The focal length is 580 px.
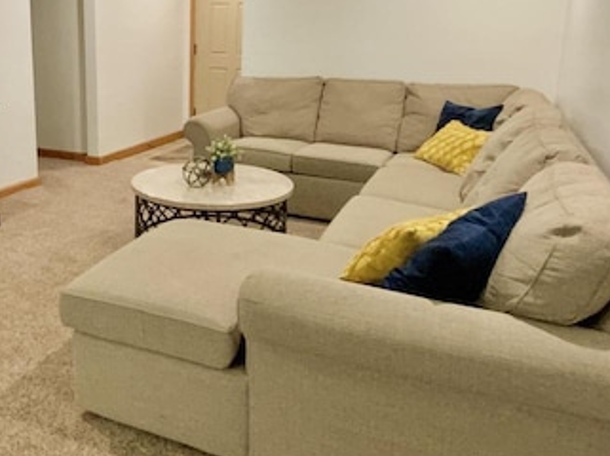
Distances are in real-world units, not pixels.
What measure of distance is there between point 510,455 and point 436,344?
330 millimetres

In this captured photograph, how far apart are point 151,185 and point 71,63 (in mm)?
2818

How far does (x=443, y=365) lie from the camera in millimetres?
1499

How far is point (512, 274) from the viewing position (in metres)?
1.60

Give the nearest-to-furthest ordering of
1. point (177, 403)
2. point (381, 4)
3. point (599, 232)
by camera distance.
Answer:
point (599, 232)
point (177, 403)
point (381, 4)

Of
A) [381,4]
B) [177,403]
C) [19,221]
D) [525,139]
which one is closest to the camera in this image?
[177,403]

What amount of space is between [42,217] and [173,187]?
138 centimetres

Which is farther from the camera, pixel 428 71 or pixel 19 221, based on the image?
pixel 428 71

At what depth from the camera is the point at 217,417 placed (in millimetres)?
1789

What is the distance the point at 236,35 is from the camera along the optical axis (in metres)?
6.47

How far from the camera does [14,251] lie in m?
3.24

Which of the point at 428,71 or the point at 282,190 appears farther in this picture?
the point at 428,71

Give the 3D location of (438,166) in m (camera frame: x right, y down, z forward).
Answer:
(0.80, -0.41, 3.84)

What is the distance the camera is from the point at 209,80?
6.71m

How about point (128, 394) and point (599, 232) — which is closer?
point (599, 232)

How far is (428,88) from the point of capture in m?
4.49

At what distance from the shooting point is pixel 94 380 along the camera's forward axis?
1887 mm

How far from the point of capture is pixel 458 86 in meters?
4.43

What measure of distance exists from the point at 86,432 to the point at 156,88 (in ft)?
15.6

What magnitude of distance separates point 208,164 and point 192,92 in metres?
3.95

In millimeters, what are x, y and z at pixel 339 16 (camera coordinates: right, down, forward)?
(270, -1742, 4711)

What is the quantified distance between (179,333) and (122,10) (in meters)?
4.44

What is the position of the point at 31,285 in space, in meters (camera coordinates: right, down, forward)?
(-1.41, 0.30, 2.86)
